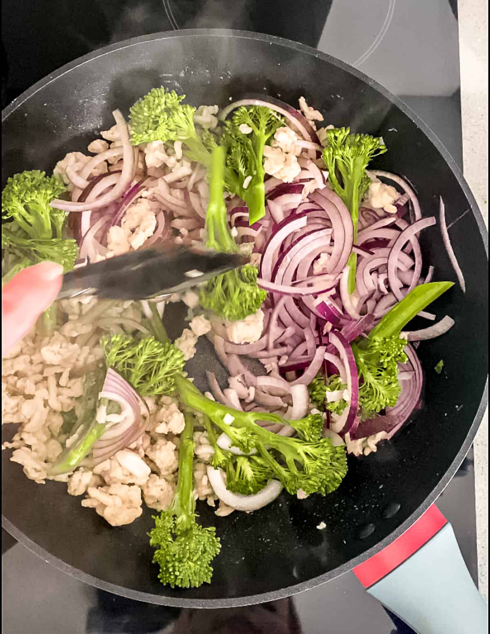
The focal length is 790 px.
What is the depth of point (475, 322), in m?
0.396
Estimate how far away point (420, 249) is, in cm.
41.8
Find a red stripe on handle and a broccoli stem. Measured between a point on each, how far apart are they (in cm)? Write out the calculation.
Red stripe on handle: at (400, 548), depth ≈ 40.2 cm
Broccoli stem: at (185, 477), depth ≈ 39.2 cm
Gap across the image ≈ 11.5 cm
Depth gap = 40.2 − 39.2 = 1.0 cm
Total distance = √(gap across the image² + depth gap²) = √(11.5² + 1.0²) = 11.5 cm
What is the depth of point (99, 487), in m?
0.392
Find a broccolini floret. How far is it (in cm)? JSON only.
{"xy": [235, 282], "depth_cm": 39.0}
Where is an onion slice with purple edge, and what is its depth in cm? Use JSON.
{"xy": [351, 383], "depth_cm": 39.8}
